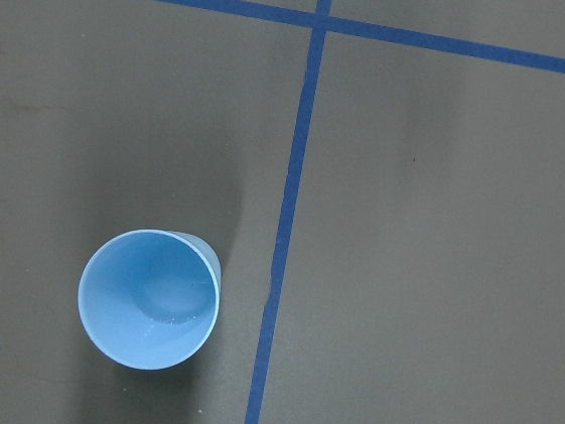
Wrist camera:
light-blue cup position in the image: (150, 298)
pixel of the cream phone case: No cream phone case visible
